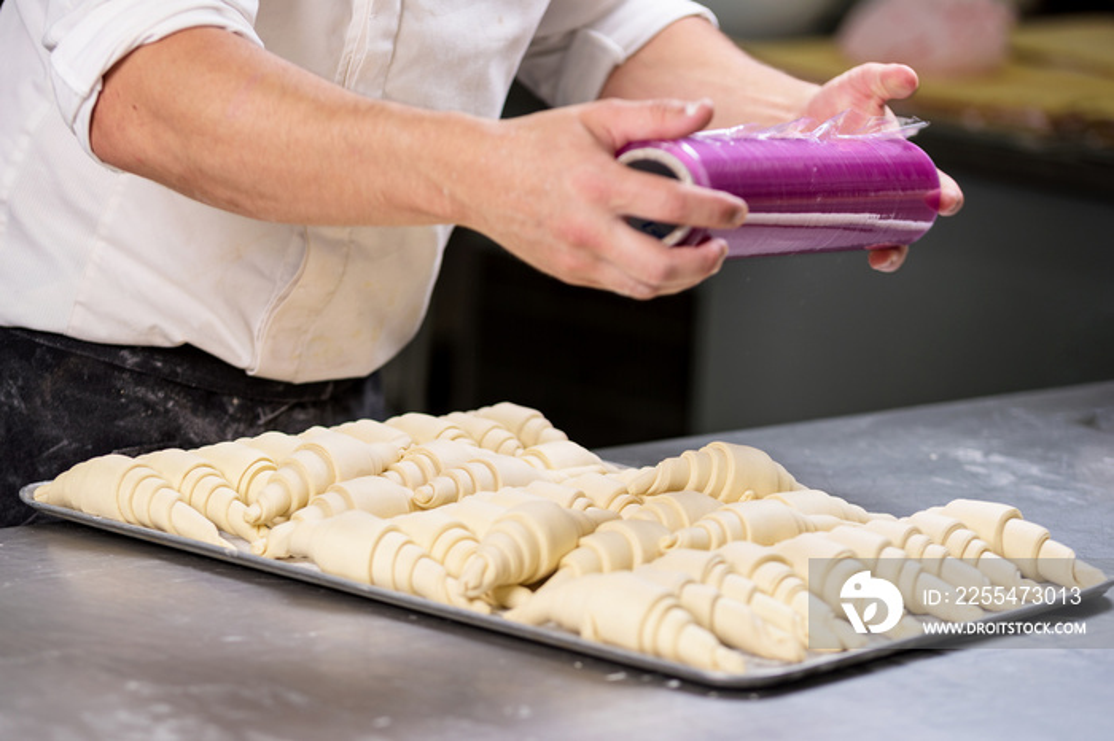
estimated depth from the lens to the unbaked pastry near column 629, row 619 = 4.0 feet
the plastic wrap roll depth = 4.6 feet
